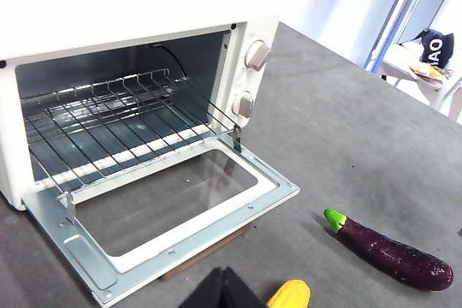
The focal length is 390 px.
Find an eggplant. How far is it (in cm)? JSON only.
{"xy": [412, 266], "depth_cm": 47.5}
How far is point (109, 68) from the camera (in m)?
0.636
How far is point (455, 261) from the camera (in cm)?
54.2
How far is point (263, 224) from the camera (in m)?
0.518
